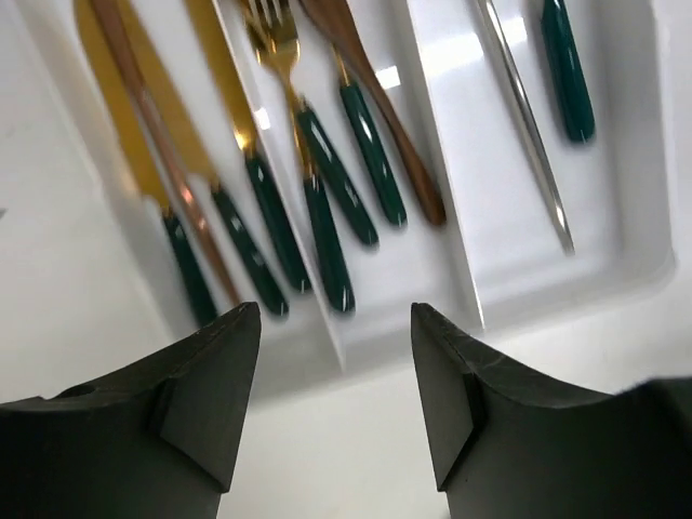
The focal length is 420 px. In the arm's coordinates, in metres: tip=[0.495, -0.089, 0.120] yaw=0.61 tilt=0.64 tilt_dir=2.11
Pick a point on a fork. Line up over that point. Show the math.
Fork: pixel (273, 31)
Going straight down, the gripper lands at: (331, 254)
Error right in the picture: about -0.026 m
Error up in the picture: about 0.112 m
Picture right, in the arm's axes = (cos(yaw), sin(yaw)) = (cos(0.61), sin(0.61)) = (0.820, 0.573)
Picture up, in the arm's axes = (-sin(yaw), cos(yaw)) = (-0.573, 0.820)
Move = error right * picture right + error up * picture up = -0.026 * (0.820, 0.573) + 0.112 * (-0.573, 0.820) = (-0.085, 0.077) m
New position = tip + move = (0.495, -0.089) + (-0.085, 0.077) = (0.410, -0.012) m
Length of the move = sqrt((-0.085)^2 + 0.077^2) = 0.115 m
Lined up already (within 0.02 m)? 0.115 >= 0.02, so no
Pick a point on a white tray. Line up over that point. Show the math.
White tray: pixel (495, 270)
Going straight down, the gripper lands at: (331, 254)
Error right in the picture: about 0.099 m
Error up in the picture: about -0.015 m
Picture right, in the arm's axes = (cos(yaw), sin(yaw)) = (cos(0.61), sin(0.61)) = (0.820, 0.573)
Picture up, in the arm's axes = (-sin(yaw), cos(yaw)) = (-0.573, 0.820)
Move = error right * picture right + error up * picture up = 0.099 * (0.820, 0.573) + (-0.015) * (-0.573, 0.820) = (0.090, 0.044) m
New position = tip + move = (0.495, -0.089) + (0.090, 0.044) = (0.585, -0.045) m
Length of the move = sqrt(0.090^2 + 0.044^2) = 0.100 m
Lined up already (within 0.02 m)? 0.100 >= 0.02, so no
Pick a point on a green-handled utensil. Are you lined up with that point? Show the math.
Green-handled utensil: pixel (560, 48)
Going straight down, the gripper lands at: (331, 254)
Error right in the picture: about 0.117 m
Error up in the picture: about 0.104 m
Picture right, in the arm's axes = (cos(yaw), sin(yaw)) = (cos(0.61), sin(0.61)) = (0.820, 0.573)
Picture up, in the arm's axes = (-sin(yaw), cos(yaw)) = (-0.573, 0.820)
Move = error right * picture right + error up * picture up = 0.117 * (0.820, 0.573) + 0.104 * (-0.573, 0.820) = (0.036, 0.152) m
New position = tip + move = (0.495, -0.089) + (0.036, 0.152) = (0.531, 0.063) m
Length of the move = sqrt(0.036^2 + 0.152^2) = 0.156 m
Lined up (within 0.02 m)? 0.156 >= 0.02, so no
